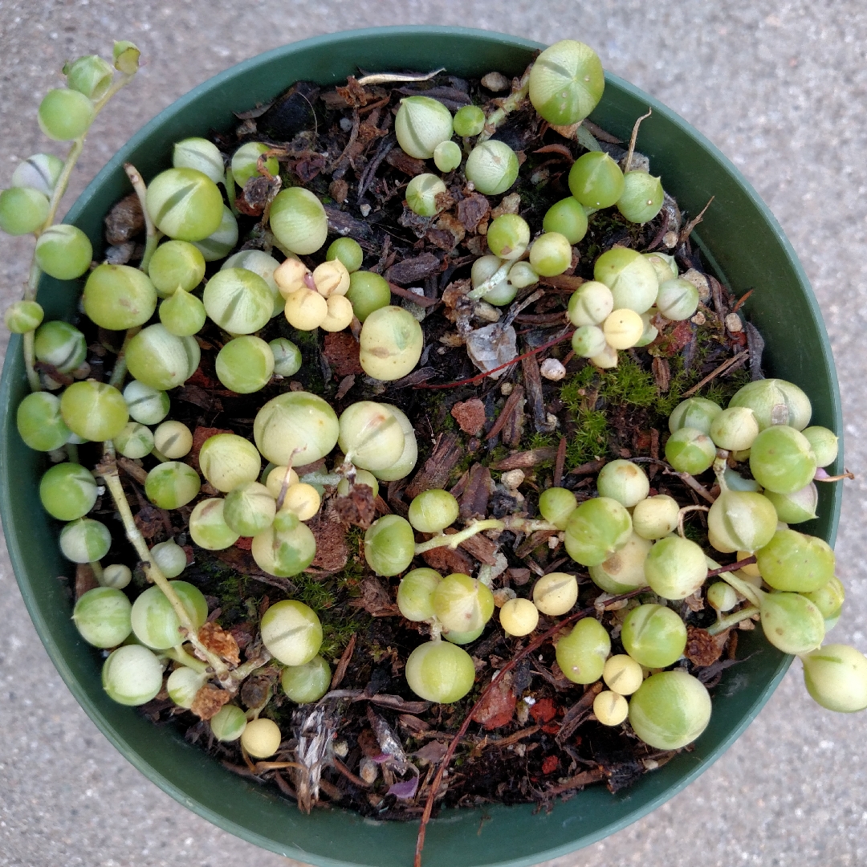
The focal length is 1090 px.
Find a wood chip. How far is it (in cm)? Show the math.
Location: (535, 393)
Edges: (527, 356), (544, 433)
Size in the image = sqrt((544 - 527)^2 + (433 - 356)^2) = 79 px
Actual size: about 1.4 cm
Distance = focal length * actual size / size in the image = 1090 * 1.4 / 79 = 19.3 cm
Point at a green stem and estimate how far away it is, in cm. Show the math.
Location: (52, 216)
Edges: (31, 390), (122, 75)
Size in the image = sqrt((122 - 31)^2 + (390 - 75)^2) = 328 px
Actual size: about 5.2 cm
Distance = focal length * actual size / size in the image = 1090 * 5.2 / 328 = 17.3 cm
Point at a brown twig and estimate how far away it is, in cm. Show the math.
Location: (718, 372)
Edges: (683, 396), (749, 350)
Size in the image = sqrt((749 - 683)^2 + (396 - 350)^2) = 80 px
Actual size: about 1.5 cm
Distance = focal length * actual size / size in the image = 1090 * 1.5 / 80 = 20.4 cm
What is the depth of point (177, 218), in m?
0.17
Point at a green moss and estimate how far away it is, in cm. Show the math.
Location: (588, 437)
Edges: (571, 468), (600, 410)
Size in the image = sqrt((600 - 571)^2 + (468 - 410)^2) = 65 px
Actual size: about 1.1 cm
Distance = focal length * actual size / size in the image = 1090 * 1.1 / 65 = 18.4 cm
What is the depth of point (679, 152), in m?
0.19
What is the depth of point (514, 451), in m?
0.19
